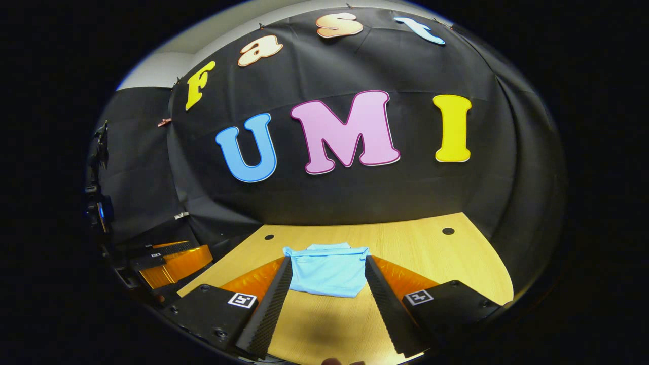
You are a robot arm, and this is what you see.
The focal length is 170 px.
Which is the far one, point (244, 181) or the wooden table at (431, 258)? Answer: point (244, 181)
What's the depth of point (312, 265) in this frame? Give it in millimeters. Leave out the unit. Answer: 503
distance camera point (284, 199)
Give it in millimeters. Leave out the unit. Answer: 741
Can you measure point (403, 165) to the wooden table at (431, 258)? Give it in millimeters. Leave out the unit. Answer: 385
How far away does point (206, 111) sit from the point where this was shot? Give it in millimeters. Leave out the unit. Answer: 570
